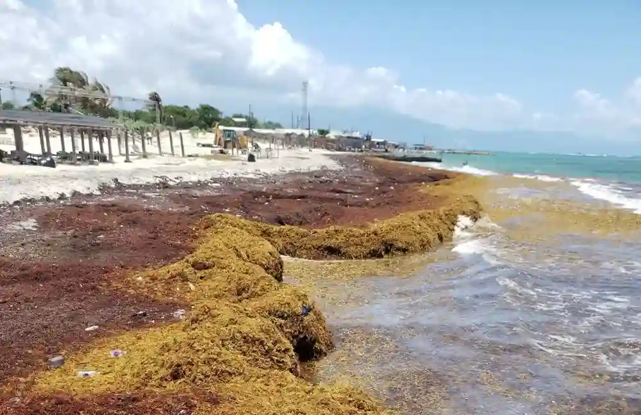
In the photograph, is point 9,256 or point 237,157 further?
point 237,157

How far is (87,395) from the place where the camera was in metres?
4.17

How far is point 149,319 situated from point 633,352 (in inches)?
274

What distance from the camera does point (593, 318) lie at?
905cm

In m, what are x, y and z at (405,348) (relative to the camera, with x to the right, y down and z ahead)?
(1.23, 2.04, 7.34)

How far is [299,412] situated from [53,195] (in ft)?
42.8

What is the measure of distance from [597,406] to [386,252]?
25.1 ft

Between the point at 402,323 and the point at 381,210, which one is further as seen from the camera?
the point at 381,210

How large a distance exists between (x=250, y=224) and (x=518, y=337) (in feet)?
23.6

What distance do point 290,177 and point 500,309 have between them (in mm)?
23321

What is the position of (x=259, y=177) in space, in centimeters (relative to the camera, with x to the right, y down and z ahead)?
(-353, -176, 2955)

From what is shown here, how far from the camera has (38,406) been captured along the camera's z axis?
396cm

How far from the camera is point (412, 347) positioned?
7410 mm

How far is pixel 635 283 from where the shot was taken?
11.5 m

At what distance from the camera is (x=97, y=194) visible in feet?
53.5

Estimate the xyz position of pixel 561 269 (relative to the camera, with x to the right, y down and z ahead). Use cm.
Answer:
(606, 157, 1276)

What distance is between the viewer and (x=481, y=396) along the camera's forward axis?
6.07 metres

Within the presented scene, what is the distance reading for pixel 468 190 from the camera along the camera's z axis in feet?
110

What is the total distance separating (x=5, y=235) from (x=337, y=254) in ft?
23.9

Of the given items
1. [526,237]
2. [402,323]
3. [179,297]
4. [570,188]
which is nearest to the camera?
[179,297]

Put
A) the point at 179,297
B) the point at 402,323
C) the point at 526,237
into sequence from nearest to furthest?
the point at 179,297 < the point at 402,323 < the point at 526,237

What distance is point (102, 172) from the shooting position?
21953 mm
